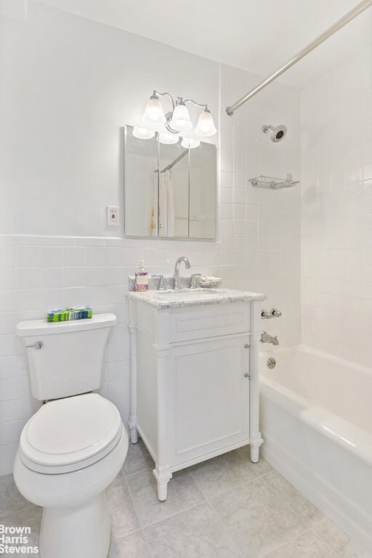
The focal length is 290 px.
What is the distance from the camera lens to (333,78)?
1971 millimetres

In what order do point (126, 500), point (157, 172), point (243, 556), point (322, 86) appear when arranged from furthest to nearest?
point (322, 86) > point (157, 172) > point (126, 500) > point (243, 556)

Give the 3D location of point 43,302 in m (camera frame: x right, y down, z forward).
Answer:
(-0.72, 0.12, 1.45)

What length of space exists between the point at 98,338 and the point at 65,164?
91cm

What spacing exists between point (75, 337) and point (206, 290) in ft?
2.58

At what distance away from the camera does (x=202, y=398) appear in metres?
1.33

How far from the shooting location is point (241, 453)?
5.20 ft

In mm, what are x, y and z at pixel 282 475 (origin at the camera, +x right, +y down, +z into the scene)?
(479, 970, 1411)

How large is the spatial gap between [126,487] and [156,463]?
231 mm

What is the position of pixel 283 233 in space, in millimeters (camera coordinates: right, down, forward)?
(745, -346, 2178)

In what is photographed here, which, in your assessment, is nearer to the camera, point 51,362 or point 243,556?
point 243,556

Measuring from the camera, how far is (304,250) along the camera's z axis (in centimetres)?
223

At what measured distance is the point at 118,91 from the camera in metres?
1.59

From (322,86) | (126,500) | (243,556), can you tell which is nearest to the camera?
(243,556)

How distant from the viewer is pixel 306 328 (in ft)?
7.34

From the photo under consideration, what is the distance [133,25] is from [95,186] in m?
0.92

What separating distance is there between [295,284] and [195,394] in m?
1.33

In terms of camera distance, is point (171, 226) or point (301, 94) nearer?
point (171, 226)

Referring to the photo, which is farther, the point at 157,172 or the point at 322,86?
the point at 322,86

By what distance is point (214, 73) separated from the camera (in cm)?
188

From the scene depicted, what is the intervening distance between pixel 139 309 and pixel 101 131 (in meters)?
0.99

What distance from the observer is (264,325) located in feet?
6.89

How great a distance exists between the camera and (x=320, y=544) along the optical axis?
1067 millimetres
